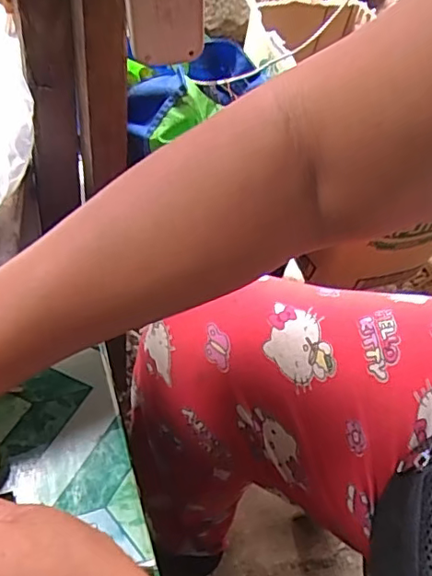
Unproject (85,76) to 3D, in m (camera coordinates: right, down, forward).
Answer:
(-0.113, -0.183, 0.492)

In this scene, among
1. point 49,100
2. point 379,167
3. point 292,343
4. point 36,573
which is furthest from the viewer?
point 49,100

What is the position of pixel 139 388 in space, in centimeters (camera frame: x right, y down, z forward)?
(-6.9, 9.1, 50.5)

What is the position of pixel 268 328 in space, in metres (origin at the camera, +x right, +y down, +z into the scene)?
(0.039, 0.030, 0.413)

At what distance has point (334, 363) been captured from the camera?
40.0cm

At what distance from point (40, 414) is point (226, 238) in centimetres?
15.0

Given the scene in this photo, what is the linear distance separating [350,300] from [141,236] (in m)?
0.22

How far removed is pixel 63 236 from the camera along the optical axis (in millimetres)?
286

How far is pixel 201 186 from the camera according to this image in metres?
0.27

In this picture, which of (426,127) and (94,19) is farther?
(94,19)

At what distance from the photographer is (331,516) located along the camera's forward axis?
421mm

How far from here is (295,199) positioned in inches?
11.05

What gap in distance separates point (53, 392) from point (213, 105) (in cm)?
36.8

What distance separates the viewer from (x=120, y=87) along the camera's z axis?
1.693 ft

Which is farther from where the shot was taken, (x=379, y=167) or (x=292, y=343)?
(x=292, y=343)

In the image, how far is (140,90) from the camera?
564 millimetres

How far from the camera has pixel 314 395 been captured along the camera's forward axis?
396 millimetres

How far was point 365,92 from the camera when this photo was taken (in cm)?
24.9

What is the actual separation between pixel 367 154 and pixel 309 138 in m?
0.03

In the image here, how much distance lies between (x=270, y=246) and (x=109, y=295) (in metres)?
0.09

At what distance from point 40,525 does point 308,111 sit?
0.728 ft

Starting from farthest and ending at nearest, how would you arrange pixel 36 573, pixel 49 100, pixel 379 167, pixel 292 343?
pixel 49 100
pixel 292 343
pixel 379 167
pixel 36 573

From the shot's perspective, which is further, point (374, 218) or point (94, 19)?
point (94, 19)
